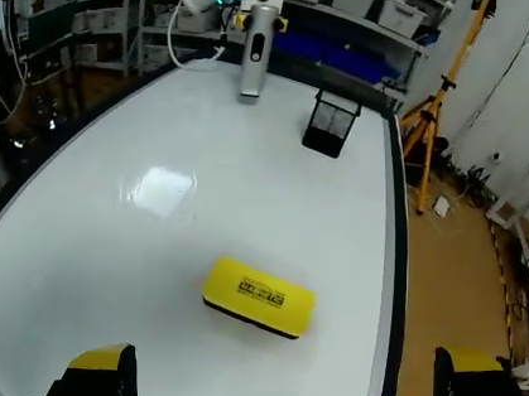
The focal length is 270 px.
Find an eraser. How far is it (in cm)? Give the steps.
Position in the image: (259, 295)
Opposite edges: (207, 277), (311, 318)
Size in pixels = √((311 - 207)² + (318 - 277)²) = 112 px
Physical size ≈ 11.1 cm
Depth = focal length × physical size / size in pixels = 270 × 11.1 / 112 = 26.8 cm
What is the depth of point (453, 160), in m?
2.268
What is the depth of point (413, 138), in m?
1.629
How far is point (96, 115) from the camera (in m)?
0.399
